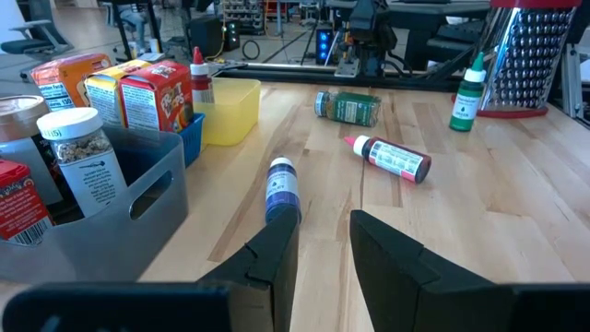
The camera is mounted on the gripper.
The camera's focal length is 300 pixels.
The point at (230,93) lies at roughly 505 mm from the camera.
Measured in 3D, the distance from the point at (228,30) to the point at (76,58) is 3299 mm.
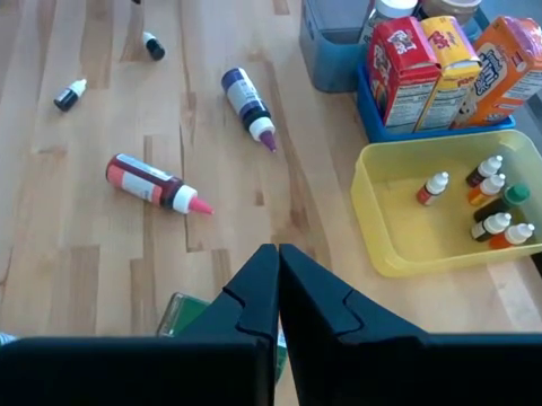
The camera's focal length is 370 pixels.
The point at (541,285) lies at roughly 386 mm from the camera.
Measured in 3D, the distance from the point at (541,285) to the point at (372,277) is 174 mm.
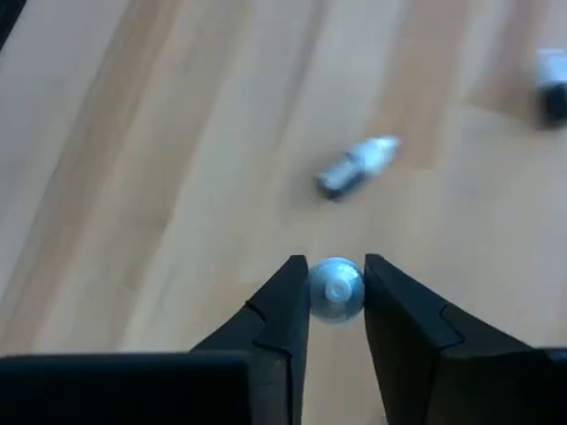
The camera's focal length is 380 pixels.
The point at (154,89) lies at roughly 232 mm from the camera.
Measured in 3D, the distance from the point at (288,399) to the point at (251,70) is 205 mm.
